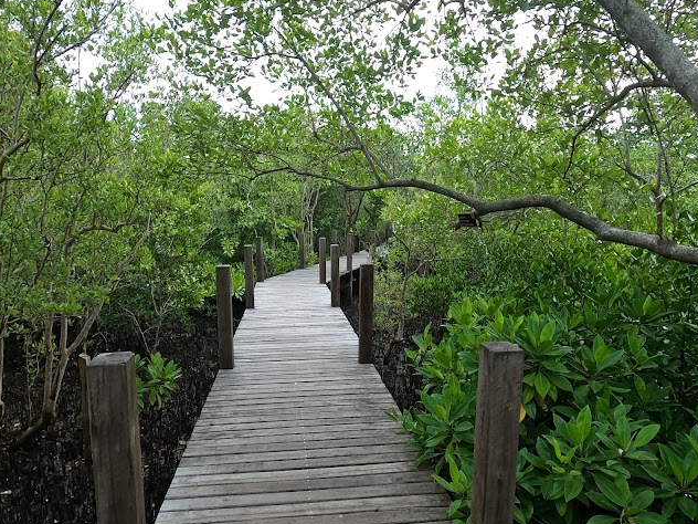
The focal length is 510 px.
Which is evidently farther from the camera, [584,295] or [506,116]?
[506,116]

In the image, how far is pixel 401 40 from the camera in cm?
345

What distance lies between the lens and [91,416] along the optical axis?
69.1 inches

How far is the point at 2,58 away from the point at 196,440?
292cm

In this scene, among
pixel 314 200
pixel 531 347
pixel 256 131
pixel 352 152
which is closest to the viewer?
pixel 531 347

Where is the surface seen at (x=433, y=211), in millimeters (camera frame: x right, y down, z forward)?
(1078, -641, 6506)

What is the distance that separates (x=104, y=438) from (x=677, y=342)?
266cm

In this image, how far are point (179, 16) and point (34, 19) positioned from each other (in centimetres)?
107

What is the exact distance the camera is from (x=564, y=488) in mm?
2043

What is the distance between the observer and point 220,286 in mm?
4872

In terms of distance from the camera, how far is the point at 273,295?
918 cm

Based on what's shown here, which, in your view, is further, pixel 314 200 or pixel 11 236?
pixel 314 200

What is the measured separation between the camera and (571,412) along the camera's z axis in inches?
93.2

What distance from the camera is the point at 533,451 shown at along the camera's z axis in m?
2.61

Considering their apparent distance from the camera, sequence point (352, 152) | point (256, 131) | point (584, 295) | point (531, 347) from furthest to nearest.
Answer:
point (352, 152) > point (256, 131) > point (584, 295) > point (531, 347)

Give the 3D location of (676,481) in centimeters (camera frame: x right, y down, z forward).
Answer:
(126, 84, 196)

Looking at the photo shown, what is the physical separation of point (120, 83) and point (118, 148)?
0.60 meters

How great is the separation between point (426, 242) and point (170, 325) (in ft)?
19.4

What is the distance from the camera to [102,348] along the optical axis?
9.13 metres

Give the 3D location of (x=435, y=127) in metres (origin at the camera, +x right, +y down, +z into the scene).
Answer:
(1.58, -2.45, 9.31)

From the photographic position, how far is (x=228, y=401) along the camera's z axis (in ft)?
13.5

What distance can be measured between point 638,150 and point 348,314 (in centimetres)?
724

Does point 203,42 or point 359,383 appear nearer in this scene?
point 203,42
